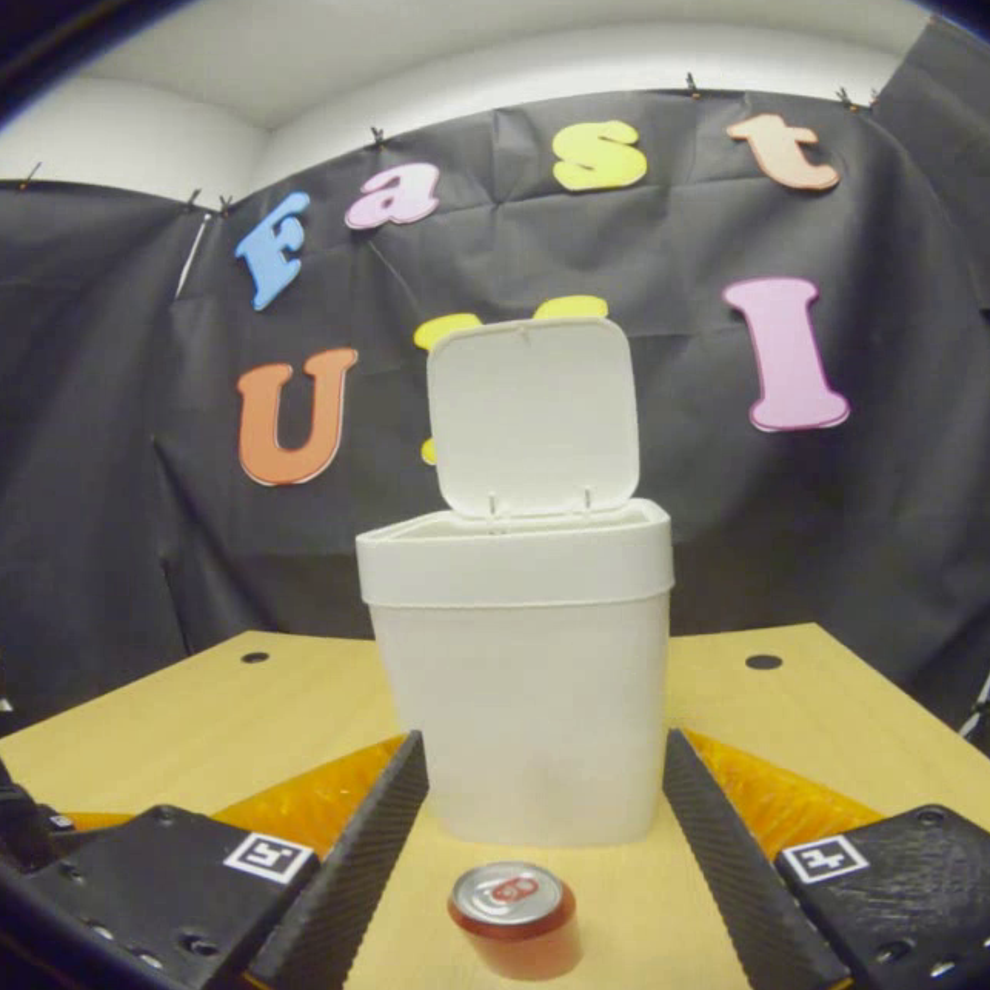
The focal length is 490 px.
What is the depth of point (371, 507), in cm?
86.8
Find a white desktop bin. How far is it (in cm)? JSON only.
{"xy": [518, 584], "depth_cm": 27.1}
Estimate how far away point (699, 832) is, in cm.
10.2
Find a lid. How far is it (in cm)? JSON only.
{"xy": [530, 376], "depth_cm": 43.6}
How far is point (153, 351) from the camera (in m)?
0.852
